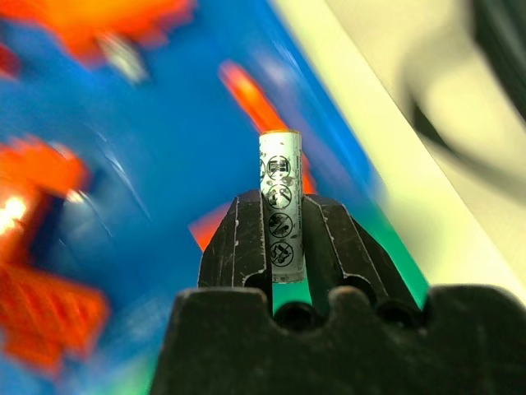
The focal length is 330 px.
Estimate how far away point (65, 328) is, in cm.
16.3
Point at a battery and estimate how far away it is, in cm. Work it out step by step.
Position in the image: (280, 146)
Edge pixels: (279, 130), (284, 282)
Size in the image = sqrt((284 - 279)^2 + (282 - 130)^2) = 152 px
Real size ≈ 4.8 cm
Distance from the camera = focal length * real size / size in the image = 330 * 4.8 / 152 = 10.4 cm
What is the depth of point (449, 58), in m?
0.244
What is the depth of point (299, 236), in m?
0.102
